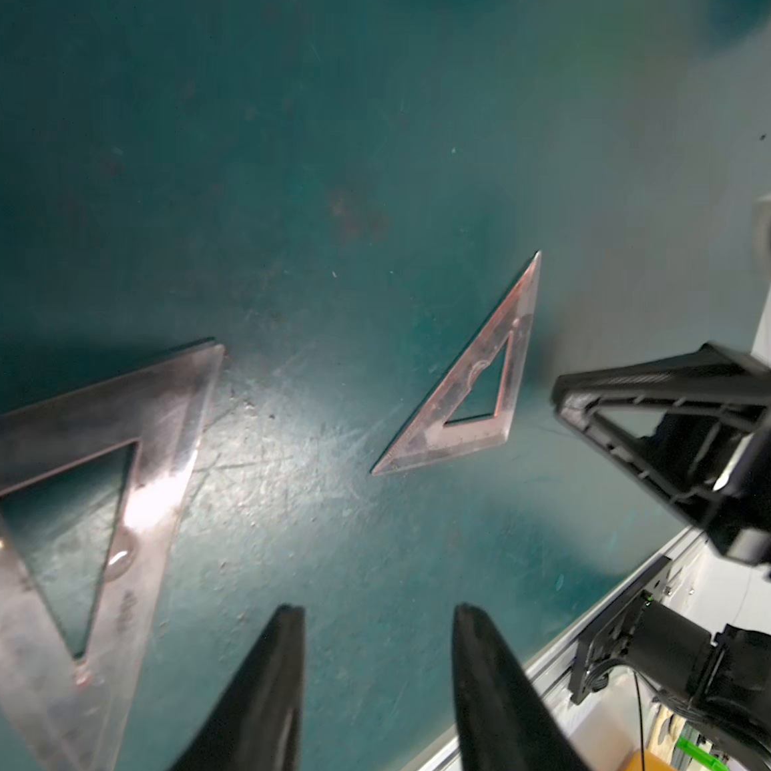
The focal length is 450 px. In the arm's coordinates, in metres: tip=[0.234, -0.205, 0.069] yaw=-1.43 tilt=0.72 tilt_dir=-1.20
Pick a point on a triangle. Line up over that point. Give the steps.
Triangle: at (430, 440)
Spot straight below the gripper: (256, 508)
Offset right in the picture ≈ 0.077 m
Offset up in the picture ≈ -0.002 m
Picture right, in the arm's axes = (cos(yaw), sin(yaw)) = (cos(-1.43), sin(-1.43)) = (0.140, -0.990)
Picture up, in the arm's axes = (-sin(yaw), cos(yaw)) = (0.990, 0.140)
Move = offset right × picture right + offset up × picture up = 0.077 × (0.140, -0.990) + (-0.002) × (0.990, 0.140) = (0.009, -0.077) m
Goal = tip + move = (0.234, -0.205) + (0.009, -0.077) = (0.243, -0.282) m
Length of the move = √(0.009² + (-0.077)²) = 0.078 m
Already lined up (within 0.02 m)? 0.078 ≥ 0.02, so no
